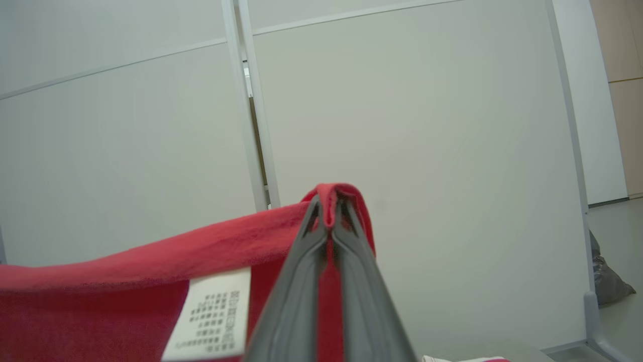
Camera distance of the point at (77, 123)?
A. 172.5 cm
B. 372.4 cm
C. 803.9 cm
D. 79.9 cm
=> D.
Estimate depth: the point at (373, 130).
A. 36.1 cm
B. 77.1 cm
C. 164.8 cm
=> B.
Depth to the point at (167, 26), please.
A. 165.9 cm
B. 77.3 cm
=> B.
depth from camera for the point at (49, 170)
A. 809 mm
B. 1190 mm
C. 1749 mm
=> A.
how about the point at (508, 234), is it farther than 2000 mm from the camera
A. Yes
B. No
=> B.
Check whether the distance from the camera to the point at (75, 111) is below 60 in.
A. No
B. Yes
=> B.
